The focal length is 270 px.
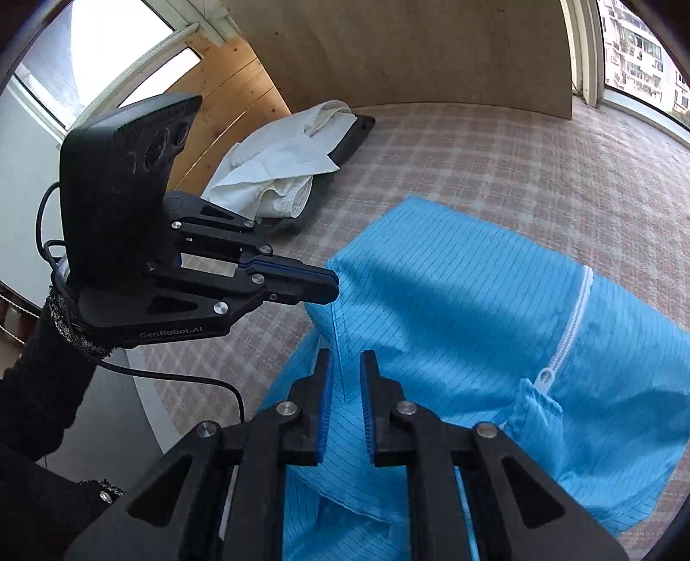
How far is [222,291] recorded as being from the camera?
10.6 cm

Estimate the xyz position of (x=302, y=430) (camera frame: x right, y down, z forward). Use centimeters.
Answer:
(-1.3, 4.3, 7.3)

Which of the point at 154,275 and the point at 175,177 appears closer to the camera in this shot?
the point at 154,275

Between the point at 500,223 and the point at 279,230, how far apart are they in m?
0.244

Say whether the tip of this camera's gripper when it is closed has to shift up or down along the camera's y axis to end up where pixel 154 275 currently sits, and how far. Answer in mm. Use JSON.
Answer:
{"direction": "up", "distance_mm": 42}

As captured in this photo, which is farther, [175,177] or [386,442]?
[175,177]

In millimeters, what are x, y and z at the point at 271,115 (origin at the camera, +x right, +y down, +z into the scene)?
(-168, -403, 508)

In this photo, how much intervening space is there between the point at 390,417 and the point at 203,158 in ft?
1.934

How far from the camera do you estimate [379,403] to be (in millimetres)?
83

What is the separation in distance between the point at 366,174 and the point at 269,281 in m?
0.222

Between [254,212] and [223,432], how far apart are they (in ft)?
0.930

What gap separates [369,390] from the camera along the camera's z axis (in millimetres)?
91

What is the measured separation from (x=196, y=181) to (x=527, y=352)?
60.9 cm

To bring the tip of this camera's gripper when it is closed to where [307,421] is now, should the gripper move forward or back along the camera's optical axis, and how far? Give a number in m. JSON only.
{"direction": "back", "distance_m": 0.053}

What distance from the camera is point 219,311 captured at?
0.329ft

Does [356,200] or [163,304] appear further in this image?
[356,200]

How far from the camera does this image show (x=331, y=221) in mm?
280

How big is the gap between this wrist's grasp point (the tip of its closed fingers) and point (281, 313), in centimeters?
13.9

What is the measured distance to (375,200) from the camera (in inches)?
10.43

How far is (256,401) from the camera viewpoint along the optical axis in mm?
219

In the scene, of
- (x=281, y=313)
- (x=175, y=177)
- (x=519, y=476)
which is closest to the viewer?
(x=519, y=476)

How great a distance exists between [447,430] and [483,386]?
8.2 centimetres

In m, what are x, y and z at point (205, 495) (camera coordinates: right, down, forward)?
(-0.034, 0.051, 0.044)

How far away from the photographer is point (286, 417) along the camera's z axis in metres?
0.074

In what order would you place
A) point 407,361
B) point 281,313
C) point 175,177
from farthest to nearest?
1. point 175,177
2. point 281,313
3. point 407,361

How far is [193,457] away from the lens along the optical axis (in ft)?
0.176

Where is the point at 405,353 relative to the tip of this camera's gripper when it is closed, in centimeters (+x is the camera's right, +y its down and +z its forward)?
(3.7, 0.4, 3.1)
